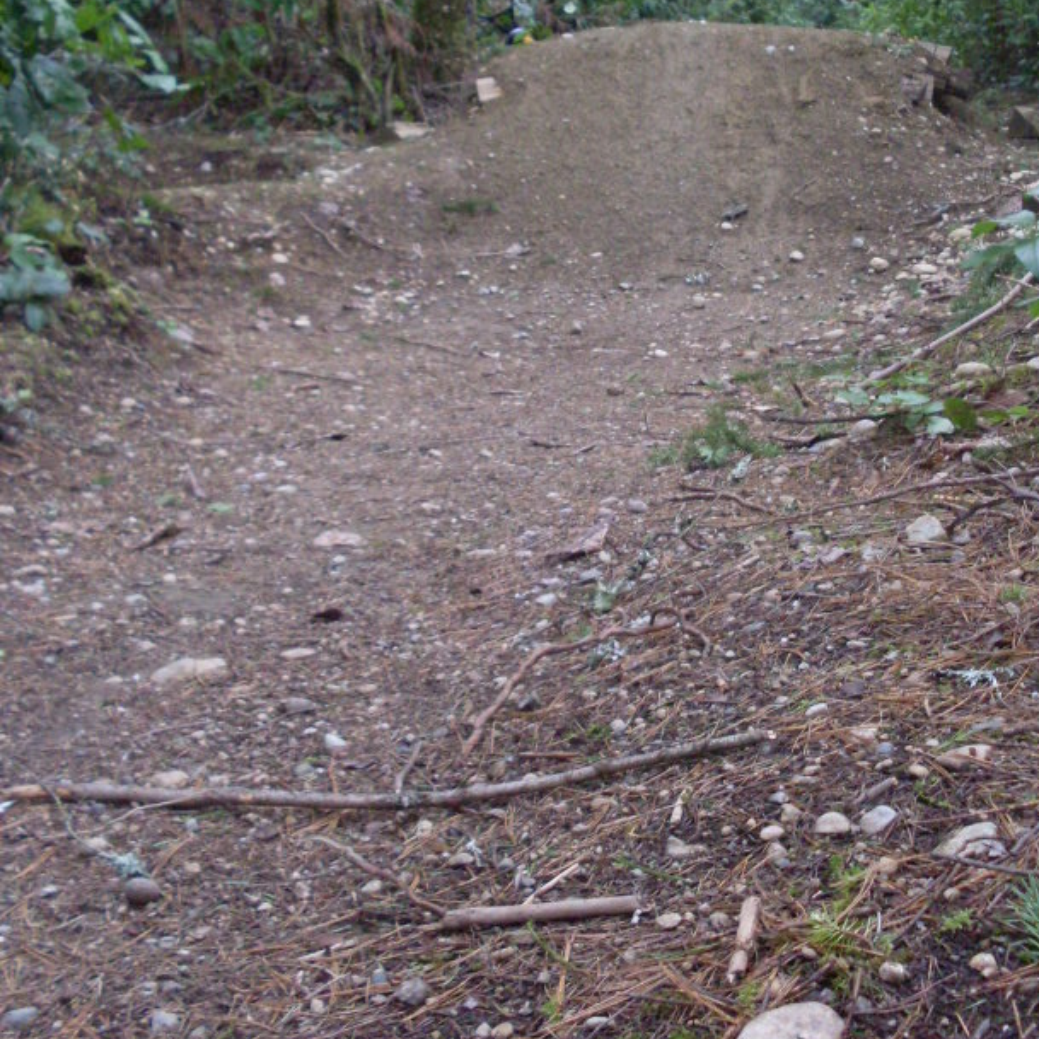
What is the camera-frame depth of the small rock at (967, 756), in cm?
146.3
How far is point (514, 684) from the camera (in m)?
1.613
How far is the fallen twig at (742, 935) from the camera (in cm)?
115.7
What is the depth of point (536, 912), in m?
1.189
